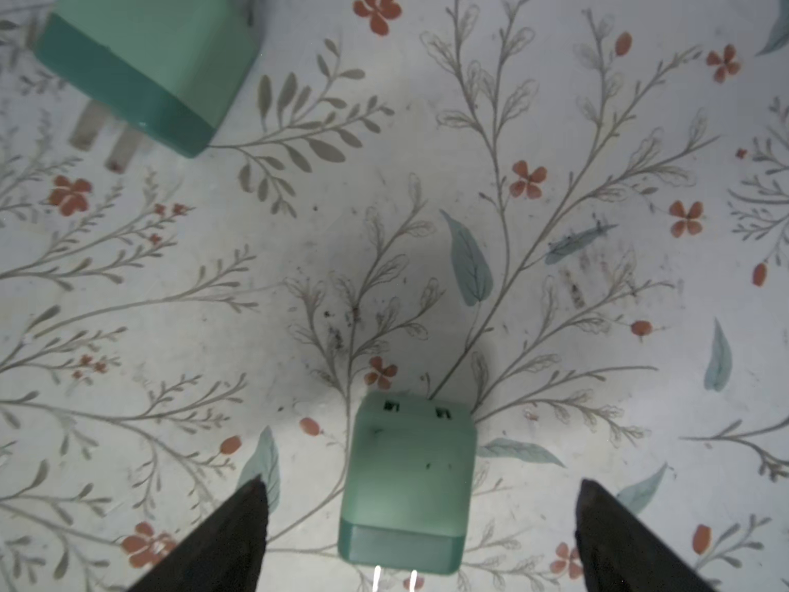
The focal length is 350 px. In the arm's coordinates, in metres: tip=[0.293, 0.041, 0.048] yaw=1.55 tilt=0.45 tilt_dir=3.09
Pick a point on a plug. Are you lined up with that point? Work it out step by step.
Plug: at (406, 477)
Going straight down, the gripper lands at: (418, 470)
Offset right in the picture ≈ -0.003 m
Offset up in the picture ≈ -0.002 m
Picture right, in the arm's axes = (cos(yaw), sin(yaw)) = (cos(1.55), sin(1.55)) = (0.021, 1.000)
Picture up, in the arm's axes = (-sin(yaw), cos(yaw)) = (-1.000, 0.021)
Move = offset right · picture right + offset up · picture up = -0.003 · (0.021, 1.000) + (-0.002) · (-1.000, 0.021) = (0.002, -0.003) m
Target = tip + move = (0.293, 0.041) + (0.002, -0.003) = (0.295, 0.038) m
Distance to move = √(0.002² + (-0.003)²) = 0.004 m
Lined up (within 0.02 m)? 0.004 < 0.02, so yes
